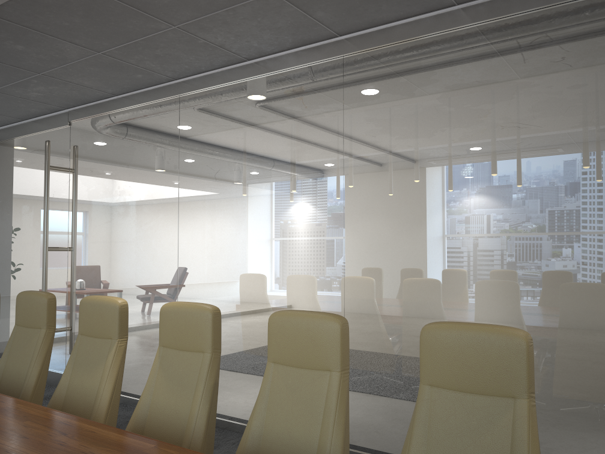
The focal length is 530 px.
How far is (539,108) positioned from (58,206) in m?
5.77

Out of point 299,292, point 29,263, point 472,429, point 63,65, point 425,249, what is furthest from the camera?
point 29,263

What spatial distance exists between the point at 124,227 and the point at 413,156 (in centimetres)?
353

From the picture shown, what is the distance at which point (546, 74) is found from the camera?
3.60 metres

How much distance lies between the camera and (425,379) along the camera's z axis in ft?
7.10

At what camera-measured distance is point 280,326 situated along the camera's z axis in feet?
8.45

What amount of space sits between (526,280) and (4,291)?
275 inches

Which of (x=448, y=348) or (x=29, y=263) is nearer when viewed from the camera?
(x=448, y=348)

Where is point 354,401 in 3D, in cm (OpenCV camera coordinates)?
(42, 142, 433)

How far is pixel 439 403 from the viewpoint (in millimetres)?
2107

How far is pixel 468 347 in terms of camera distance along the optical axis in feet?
6.75

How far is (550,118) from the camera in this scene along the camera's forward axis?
11.7 feet

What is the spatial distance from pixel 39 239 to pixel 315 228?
4.37m

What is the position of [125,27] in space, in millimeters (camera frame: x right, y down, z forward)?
(-1431, -1611, 4307)

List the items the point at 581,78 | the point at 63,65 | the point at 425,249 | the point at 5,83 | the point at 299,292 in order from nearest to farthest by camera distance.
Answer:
1. the point at 581,78
2. the point at 425,249
3. the point at 299,292
4. the point at 63,65
5. the point at 5,83

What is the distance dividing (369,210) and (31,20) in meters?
3.06

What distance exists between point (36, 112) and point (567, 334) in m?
6.57

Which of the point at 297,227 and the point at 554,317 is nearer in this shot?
the point at 554,317

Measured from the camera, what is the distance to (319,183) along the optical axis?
461 cm

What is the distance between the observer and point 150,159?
588cm

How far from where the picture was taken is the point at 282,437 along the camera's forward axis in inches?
96.0

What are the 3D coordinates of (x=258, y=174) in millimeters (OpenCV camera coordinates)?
(-411, -495, 4994)

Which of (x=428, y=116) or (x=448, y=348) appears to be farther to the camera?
(x=428, y=116)
